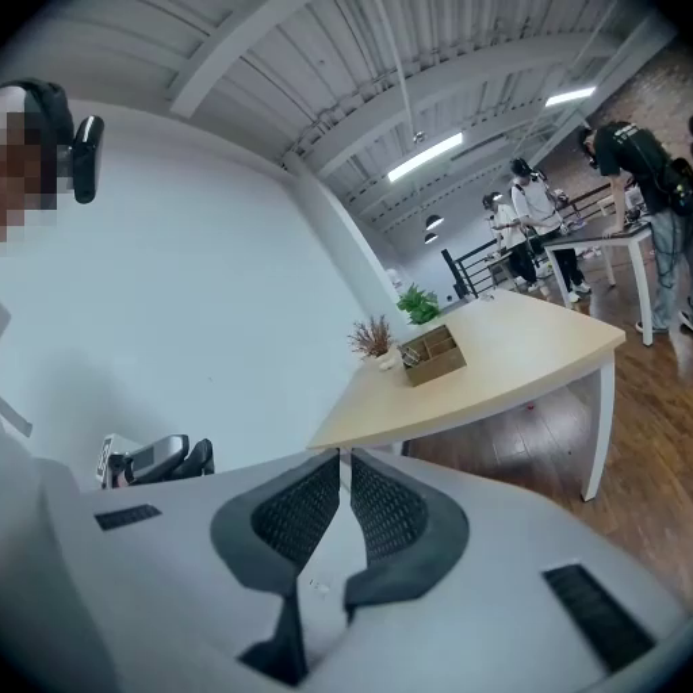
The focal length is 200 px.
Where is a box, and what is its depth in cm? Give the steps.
Location: (433, 356)
Edges: (404, 368), (456, 344)
Apparent span = √((456 - 404)² + (368 - 344)²) = 57 px
Actual span ≈ 20.5 cm
Distance = focal length · actual span / apparent span = 200 · 20.5 / 57 = 71.9 cm
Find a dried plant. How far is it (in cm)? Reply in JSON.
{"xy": [372, 336], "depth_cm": 99.0}
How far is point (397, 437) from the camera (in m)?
0.586
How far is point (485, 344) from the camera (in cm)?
67.5
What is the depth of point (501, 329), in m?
0.684
